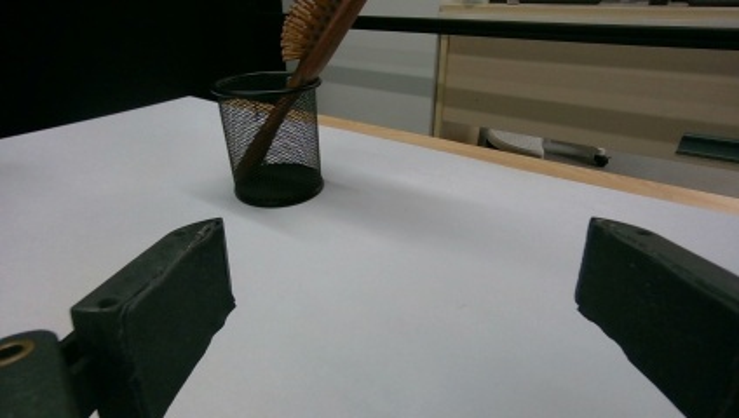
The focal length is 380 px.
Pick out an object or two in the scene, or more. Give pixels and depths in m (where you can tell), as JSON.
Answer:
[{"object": "black mesh cup", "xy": [272, 147]}, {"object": "wooden paddle hairbrush", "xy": [309, 26], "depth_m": 0.277}]

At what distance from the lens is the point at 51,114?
3.894 ft

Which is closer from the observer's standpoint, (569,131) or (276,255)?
(276,255)

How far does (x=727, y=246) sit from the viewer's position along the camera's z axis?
0.900ft

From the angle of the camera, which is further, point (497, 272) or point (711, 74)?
point (711, 74)

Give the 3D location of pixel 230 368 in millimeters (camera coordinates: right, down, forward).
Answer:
(-68, 79, 185)

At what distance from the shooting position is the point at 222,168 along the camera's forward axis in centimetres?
40.0

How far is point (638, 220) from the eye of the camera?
1.008 feet

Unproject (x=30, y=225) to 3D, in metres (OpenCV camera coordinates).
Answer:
(-0.270, 0.014, 0.301)

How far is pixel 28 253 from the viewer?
26.7 cm

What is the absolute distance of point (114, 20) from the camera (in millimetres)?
1253

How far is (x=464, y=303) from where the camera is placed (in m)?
0.22

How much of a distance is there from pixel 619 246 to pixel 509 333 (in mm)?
139

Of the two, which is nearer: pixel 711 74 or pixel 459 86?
pixel 711 74

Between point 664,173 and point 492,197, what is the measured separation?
1.91m

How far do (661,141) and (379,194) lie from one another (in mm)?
1230

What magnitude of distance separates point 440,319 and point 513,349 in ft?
0.13

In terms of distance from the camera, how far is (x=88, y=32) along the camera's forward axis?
1.20m
